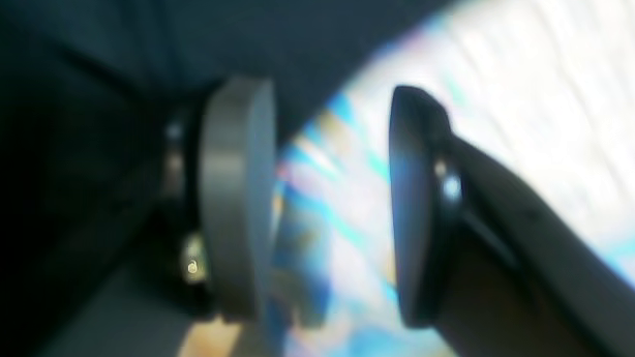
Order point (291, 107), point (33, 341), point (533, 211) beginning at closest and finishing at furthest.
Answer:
point (33, 341), point (533, 211), point (291, 107)

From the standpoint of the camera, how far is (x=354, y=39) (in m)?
0.17

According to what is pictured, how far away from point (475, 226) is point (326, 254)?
0.305 ft

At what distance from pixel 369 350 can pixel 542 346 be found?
0.11m

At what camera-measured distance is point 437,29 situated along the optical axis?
0.17 meters

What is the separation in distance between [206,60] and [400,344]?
10.1 cm

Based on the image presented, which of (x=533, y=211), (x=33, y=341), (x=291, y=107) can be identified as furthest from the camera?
(x=291, y=107)

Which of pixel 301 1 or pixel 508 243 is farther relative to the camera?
pixel 301 1

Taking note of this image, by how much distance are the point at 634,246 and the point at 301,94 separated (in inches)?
4.39

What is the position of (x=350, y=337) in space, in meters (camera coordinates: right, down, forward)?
(0.010, 0.047, 0.171)

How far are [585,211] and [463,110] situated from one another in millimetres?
48

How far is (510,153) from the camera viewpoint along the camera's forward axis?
17.3cm

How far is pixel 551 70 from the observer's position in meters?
0.17

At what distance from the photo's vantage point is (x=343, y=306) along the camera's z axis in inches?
6.73

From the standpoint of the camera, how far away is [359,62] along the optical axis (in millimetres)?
172

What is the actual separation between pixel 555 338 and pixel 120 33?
0.445ft

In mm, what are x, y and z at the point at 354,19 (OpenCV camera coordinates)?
(11, -49, 173)

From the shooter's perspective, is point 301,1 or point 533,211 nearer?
point 533,211

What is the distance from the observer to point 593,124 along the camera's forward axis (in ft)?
0.57

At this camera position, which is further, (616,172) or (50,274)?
(616,172)

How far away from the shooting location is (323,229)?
17.1 centimetres

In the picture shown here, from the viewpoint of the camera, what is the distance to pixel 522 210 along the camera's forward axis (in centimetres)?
8.1

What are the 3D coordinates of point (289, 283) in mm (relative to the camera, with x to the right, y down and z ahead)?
(-8, 31, 171)
